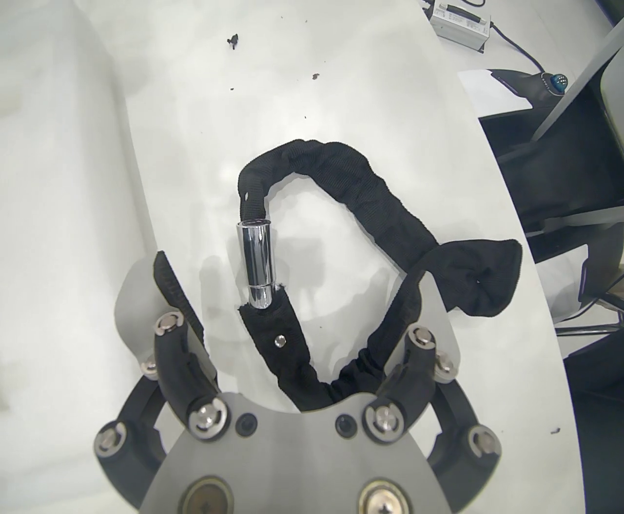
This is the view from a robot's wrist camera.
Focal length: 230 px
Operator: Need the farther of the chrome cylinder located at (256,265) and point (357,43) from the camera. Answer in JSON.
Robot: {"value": "point (357,43)"}
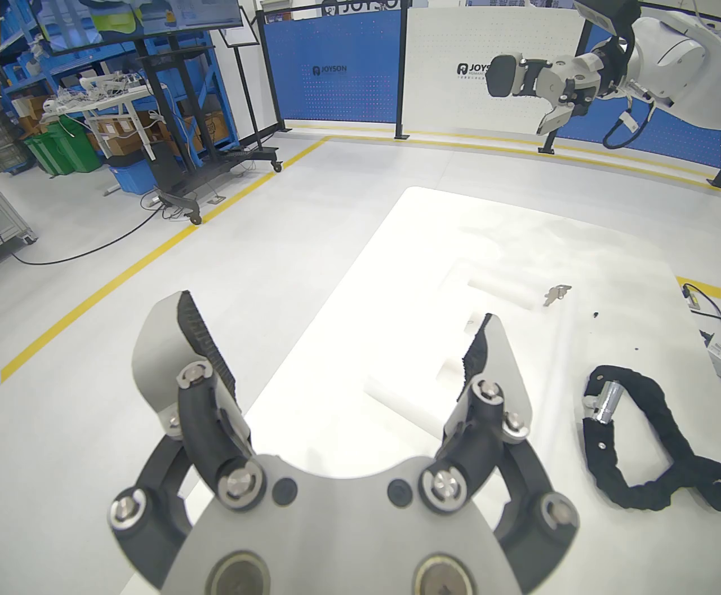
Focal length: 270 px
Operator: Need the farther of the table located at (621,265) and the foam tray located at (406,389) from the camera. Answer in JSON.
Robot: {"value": "table"}
